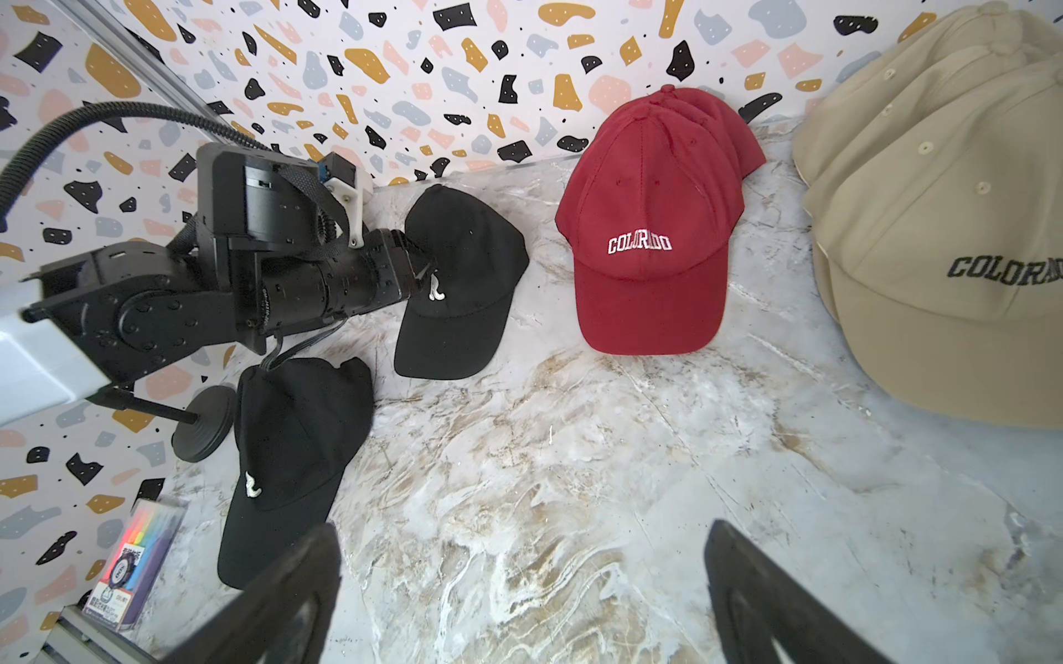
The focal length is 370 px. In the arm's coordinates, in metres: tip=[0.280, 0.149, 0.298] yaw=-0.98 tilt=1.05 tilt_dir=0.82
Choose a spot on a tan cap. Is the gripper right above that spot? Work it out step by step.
Tan cap: at (939, 229)
Spot straight below the gripper: (643, 565)
Gap right in the image ≈ 0.263 m
Gap up in the image ≈ 0.211 m
Image right, in the arm's axes = (cos(yaw), sin(yaw)) = (cos(-0.98), sin(-0.98)) = (0.557, -0.830)
Image up, in the arm's axes = (-sin(yaw), cos(yaw)) = (0.830, 0.557)
Move = gap right × image right + gap up × image up = 0.263 × (0.557, -0.830) + 0.211 × (0.830, 0.557) = (0.322, -0.101) m
New position = tip + move = (0.280, 0.149) + (0.322, -0.101) = (0.602, 0.048) m
Distance to move = √(0.322² + (-0.101)²) = 0.337 m
Lined up (within 0.02 m)? 0.337 ≥ 0.02, so no
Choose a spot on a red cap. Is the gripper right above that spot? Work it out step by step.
Red cap: at (651, 208)
Spot straight below the gripper: (643, 565)
Gap right in the image ≈ 0.061 m
Gap up in the image ≈ 0.294 m
Image right, in the arm's axes = (cos(yaw), sin(yaw)) = (cos(-0.98), sin(-0.98)) = (0.557, -0.830)
Image up, in the arm's axes = (-sin(yaw), cos(yaw)) = (0.830, 0.557)
Move = gap right × image right + gap up × image up = 0.061 × (0.557, -0.830) + 0.294 × (0.830, 0.557) = (0.278, 0.113) m
New position = tip + move = (0.280, 0.149) + (0.278, 0.113) = (0.558, 0.262) m
Distance to move = √(0.278² + 0.113²) = 0.300 m
Lined up (within 0.02 m)? 0.300 ≥ 0.02, so no
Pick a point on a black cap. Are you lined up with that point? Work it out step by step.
Black cap: at (452, 330)
Spot straight below the gripper: (643, 565)
Gap right in the image ≈ -0.204 m
Gap up in the image ≈ 0.245 m
Image right, in the arm's axes = (cos(yaw), sin(yaw)) = (cos(-0.98), sin(-0.98)) = (0.557, -0.830)
Image up, in the arm's axes = (-sin(yaw), cos(yaw)) = (0.830, 0.557)
Move = gap right × image right + gap up × image up = -0.204 × (0.557, -0.830) + 0.245 × (0.830, 0.557) = (0.090, 0.306) m
New position = tip + move = (0.280, 0.149) + (0.090, 0.306) = (0.370, 0.455) m
Distance to move = √(0.090² + 0.306²) = 0.319 m
Lined up (within 0.02 m)? 0.319 ≥ 0.02, so no
